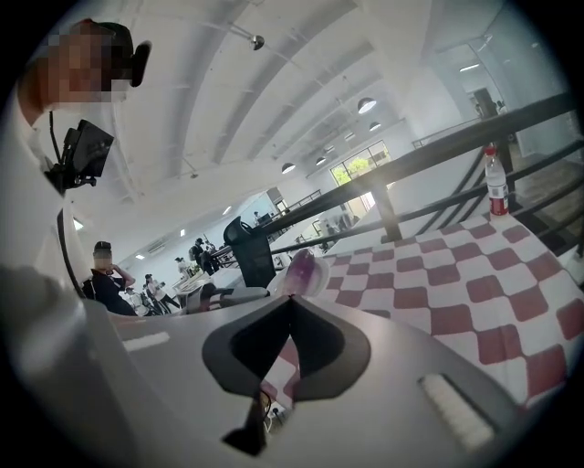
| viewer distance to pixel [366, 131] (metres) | 4.84 |
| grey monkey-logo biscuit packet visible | N |
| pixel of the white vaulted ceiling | [228, 110] |
